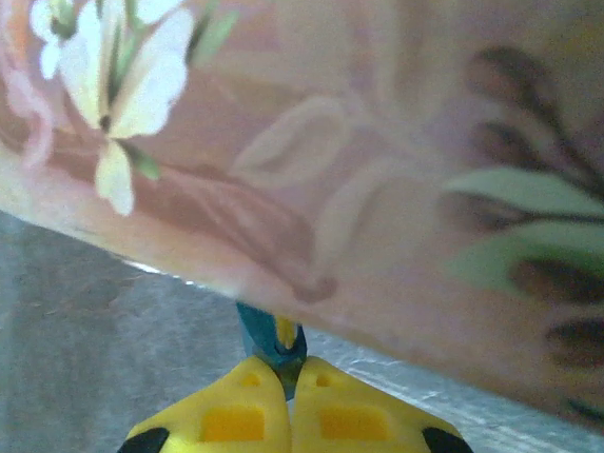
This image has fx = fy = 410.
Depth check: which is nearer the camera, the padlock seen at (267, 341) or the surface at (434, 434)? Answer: The surface at (434, 434)
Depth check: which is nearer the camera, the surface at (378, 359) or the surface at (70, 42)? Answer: The surface at (70, 42)
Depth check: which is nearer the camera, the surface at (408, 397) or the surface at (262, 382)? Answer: The surface at (262, 382)
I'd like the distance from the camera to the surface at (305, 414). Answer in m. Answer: Around 0.065 m
